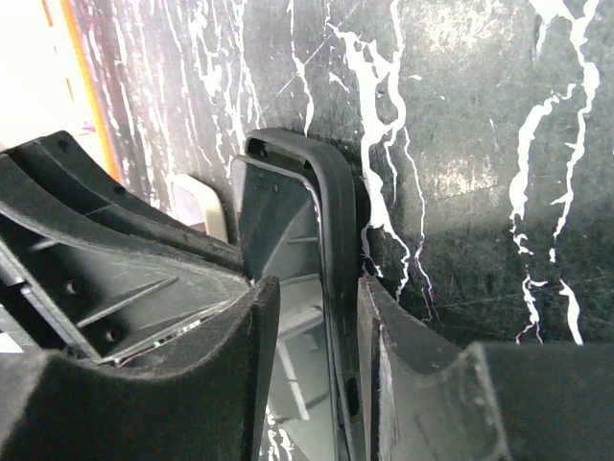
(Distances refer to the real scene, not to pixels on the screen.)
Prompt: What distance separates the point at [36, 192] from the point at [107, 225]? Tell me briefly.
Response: Estimated: 1.2 in.

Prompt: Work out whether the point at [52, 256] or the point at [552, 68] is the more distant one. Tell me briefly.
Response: It's the point at [52, 256].

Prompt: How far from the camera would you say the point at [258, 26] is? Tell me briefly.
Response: The point at [258, 26] sits about 6.8 in away.

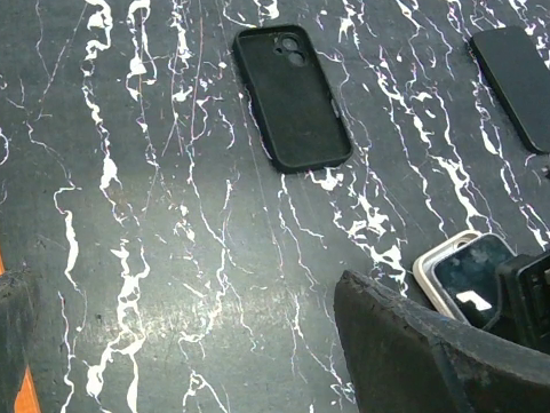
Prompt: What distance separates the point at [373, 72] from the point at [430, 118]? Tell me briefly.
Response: Estimated: 2.8 in.

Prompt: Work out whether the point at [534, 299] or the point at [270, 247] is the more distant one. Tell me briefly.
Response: It's the point at [270, 247].

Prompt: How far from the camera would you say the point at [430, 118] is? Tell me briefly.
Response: The point at [430, 118] sits about 20.3 in away.

